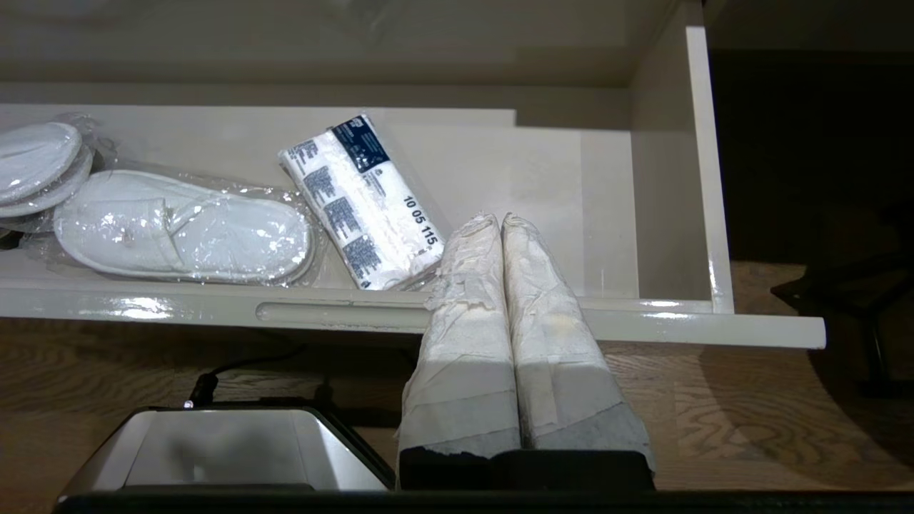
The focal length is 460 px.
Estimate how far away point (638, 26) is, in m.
0.439
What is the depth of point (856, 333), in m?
0.858
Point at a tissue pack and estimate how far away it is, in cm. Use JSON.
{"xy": [364, 200], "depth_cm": 48.1}
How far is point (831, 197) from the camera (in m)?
0.915
